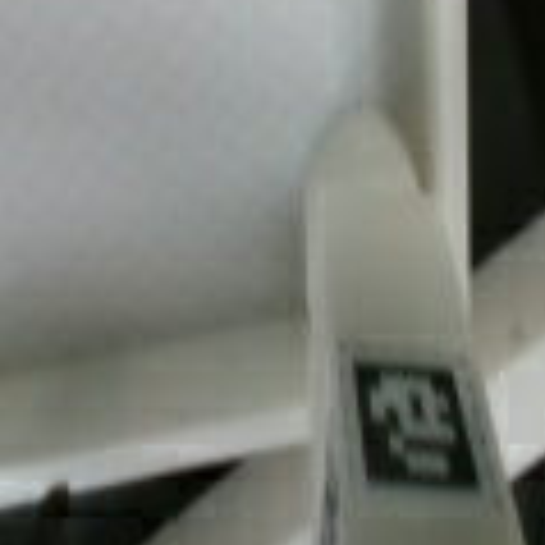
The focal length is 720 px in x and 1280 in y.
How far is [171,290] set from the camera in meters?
0.215

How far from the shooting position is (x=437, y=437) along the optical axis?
131 millimetres

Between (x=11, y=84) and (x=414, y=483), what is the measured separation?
0.130 m

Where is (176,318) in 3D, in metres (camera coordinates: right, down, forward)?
(-0.028, 0.007, 0.218)

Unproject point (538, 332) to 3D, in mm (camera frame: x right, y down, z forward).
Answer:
(71, 9, 191)

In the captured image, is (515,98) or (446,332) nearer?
(446,332)

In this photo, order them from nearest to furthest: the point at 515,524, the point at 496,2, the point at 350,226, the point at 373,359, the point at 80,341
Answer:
the point at 515,524, the point at 373,359, the point at 350,226, the point at 496,2, the point at 80,341

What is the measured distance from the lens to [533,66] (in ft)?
0.649

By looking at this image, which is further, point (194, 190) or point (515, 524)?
point (194, 190)

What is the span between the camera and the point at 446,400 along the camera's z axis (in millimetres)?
136

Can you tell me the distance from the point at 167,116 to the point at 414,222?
7.2cm

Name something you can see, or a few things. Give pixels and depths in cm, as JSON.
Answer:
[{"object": "leg", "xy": [386, 364], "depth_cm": 14.1}]

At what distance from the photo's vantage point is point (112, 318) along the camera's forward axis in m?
0.218

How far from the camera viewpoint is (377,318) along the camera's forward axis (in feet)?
0.487

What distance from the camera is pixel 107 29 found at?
0.194 meters

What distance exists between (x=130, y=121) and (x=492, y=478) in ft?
0.383

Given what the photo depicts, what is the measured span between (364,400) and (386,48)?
7.8 centimetres

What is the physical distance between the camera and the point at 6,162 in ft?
0.674
